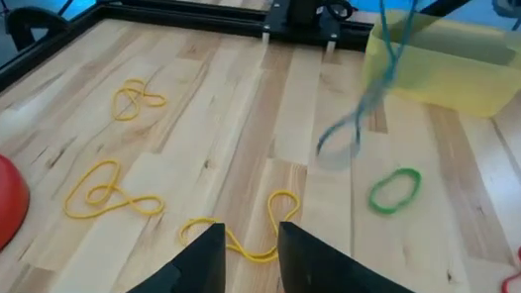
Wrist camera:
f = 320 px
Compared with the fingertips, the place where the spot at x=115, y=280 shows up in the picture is lower.
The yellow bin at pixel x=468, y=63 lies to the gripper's right.
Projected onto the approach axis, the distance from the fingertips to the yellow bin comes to 30.5 centimeters.
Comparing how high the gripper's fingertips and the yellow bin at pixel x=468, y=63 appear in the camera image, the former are lower.
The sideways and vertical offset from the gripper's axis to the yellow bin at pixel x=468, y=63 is 27.6 centimeters to the right and 5.8 centimeters up.
